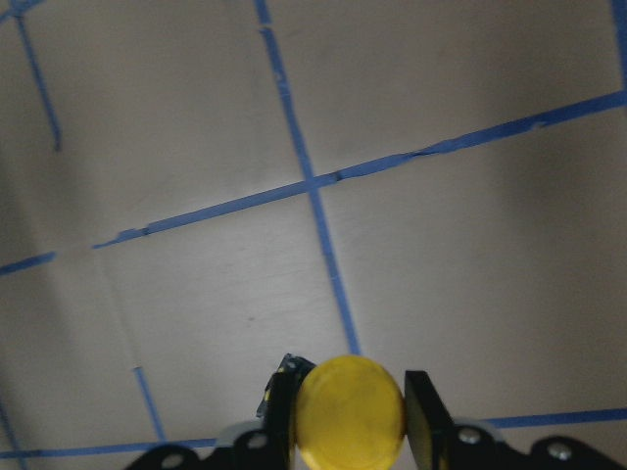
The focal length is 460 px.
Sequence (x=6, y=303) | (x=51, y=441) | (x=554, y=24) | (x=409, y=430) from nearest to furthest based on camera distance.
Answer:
(x=409, y=430) → (x=554, y=24) → (x=6, y=303) → (x=51, y=441)

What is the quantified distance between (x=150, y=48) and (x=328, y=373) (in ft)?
1.184

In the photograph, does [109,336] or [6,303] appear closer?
[109,336]

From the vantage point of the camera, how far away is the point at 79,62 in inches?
16.79

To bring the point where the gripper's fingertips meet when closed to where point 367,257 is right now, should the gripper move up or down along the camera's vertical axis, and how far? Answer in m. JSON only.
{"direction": "up", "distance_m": 0.039}

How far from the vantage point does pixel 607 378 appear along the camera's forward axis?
355 millimetres

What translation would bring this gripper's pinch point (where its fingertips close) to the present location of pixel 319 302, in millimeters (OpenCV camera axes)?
(-8, 3, 253)

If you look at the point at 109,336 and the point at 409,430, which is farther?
the point at 109,336

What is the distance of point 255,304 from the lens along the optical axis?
0.434 metres

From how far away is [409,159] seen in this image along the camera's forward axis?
359 millimetres

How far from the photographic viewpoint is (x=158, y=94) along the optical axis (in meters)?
0.410

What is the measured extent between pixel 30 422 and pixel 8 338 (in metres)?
0.117

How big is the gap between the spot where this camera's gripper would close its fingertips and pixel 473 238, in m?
0.235

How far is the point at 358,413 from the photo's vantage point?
0.146 m

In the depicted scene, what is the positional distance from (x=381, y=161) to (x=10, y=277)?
0.448m

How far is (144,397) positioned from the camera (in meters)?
0.506

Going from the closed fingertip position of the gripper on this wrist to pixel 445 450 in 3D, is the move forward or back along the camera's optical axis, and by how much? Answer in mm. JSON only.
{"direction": "back", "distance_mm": 48}

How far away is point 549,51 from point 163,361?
0.451m

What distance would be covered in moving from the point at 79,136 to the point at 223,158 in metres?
0.157

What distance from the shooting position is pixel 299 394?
150 mm

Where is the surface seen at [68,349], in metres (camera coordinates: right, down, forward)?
(-0.285, 0.131, 0.524)

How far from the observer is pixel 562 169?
329 millimetres

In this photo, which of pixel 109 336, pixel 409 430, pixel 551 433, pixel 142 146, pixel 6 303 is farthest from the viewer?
pixel 6 303

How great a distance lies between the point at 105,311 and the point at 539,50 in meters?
0.472

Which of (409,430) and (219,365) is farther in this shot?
(219,365)

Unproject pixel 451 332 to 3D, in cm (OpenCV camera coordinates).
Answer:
(11.4, 8.2, 38.4)

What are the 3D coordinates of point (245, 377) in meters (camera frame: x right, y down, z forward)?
(-0.070, 0.143, 0.458)
